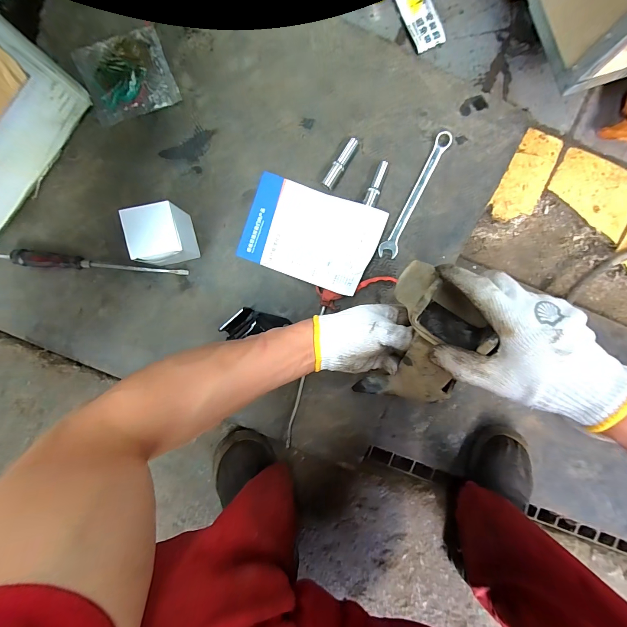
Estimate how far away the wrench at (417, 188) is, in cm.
46.5
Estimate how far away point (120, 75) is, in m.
0.427
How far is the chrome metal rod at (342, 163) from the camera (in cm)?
44.9
